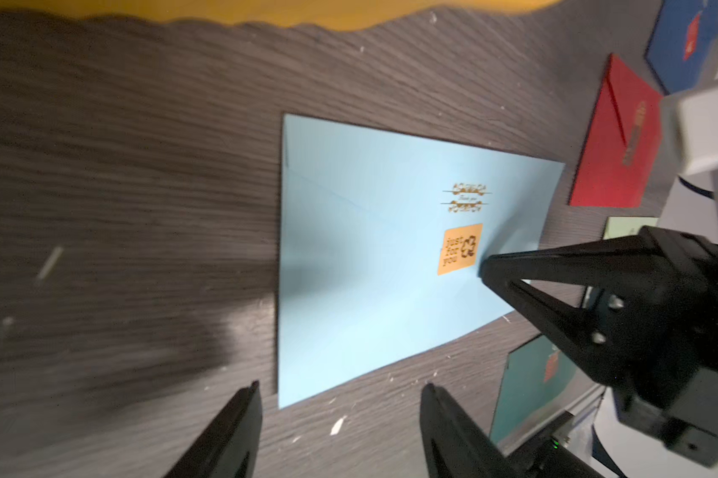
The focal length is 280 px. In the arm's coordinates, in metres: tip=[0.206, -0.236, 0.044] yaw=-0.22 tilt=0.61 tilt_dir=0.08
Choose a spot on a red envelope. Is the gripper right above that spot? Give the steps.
Red envelope: pixel (623, 141)
Where the gripper would land: (292, 352)
Error right in the picture ≈ 0.344 m
Error up in the picture ≈ 0.083 m
Picture right, in the arm's axes = (cos(yaw), sin(yaw)) = (cos(-0.22), sin(-0.22)) = (0.976, -0.218)
Picture up, in the arm's axes = (-sin(yaw), cos(yaw)) = (0.218, 0.976)
Move = error right × picture right + error up × picture up = 0.344 × (0.976, -0.218) + 0.083 × (0.218, 0.976) = (0.354, 0.006) m
Goal = tip + move = (0.206, -0.236) + (0.354, 0.006) = (0.560, -0.230) m
Distance to move = √(0.354² + 0.006²) = 0.354 m
Lined up (within 0.02 m)? 0.354 ≥ 0.02, so no
